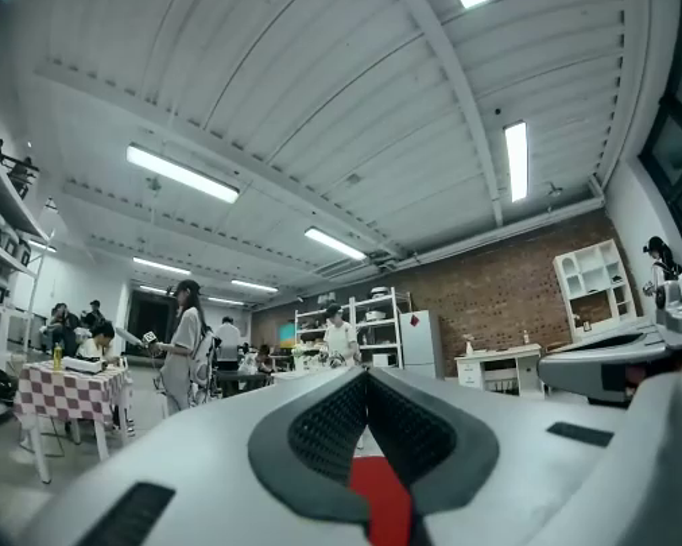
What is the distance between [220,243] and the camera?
11.090 ft

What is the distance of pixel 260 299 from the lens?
17.576ft

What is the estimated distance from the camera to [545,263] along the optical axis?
94.08 inches

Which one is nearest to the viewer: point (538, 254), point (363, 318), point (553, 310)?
point (553, 310)

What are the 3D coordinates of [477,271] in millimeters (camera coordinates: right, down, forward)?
(2408, -13, 3147)

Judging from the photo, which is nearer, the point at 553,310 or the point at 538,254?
the point at 553,310

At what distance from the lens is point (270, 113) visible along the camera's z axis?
1.51 meters

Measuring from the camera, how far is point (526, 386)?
6.643 feet

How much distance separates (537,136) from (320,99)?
236.0 cm

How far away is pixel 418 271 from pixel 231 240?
11.901ft

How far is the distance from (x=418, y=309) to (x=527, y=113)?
3477 mm

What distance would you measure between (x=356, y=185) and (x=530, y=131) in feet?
7.06

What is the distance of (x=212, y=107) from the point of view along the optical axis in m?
1.36

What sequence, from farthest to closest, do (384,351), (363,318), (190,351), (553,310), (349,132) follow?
(363,318) → (384,351) → (553,310) → (349,132) → (190,351)

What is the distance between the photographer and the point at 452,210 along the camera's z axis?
290.4 cm

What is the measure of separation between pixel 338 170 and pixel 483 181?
1935mm

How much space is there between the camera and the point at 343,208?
289.0 centimetres

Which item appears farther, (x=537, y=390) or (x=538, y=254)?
(x=538, y=254)

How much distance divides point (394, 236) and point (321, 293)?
2484 millimetres

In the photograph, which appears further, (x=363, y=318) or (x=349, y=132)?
(x=363, y=318)

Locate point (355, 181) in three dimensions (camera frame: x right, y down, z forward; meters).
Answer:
(0.159, -1.129, 2.377)

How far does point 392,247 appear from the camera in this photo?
3.77 meters

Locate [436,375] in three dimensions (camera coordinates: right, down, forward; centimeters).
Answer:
(144.0, 161.2, 278.2)
